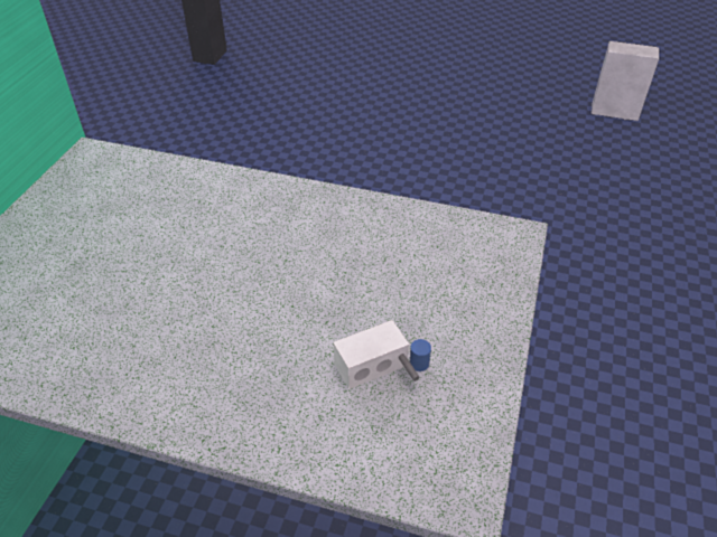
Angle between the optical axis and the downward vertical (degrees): 45
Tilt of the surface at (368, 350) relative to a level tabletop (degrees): 0
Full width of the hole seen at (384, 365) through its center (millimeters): 31
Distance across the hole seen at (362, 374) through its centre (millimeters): 31
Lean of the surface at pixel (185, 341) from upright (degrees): 90
